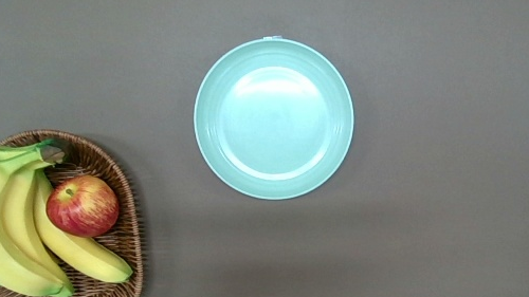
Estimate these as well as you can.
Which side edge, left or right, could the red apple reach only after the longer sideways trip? right
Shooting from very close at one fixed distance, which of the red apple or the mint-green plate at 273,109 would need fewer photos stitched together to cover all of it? the red apple
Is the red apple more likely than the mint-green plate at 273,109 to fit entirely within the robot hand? yes
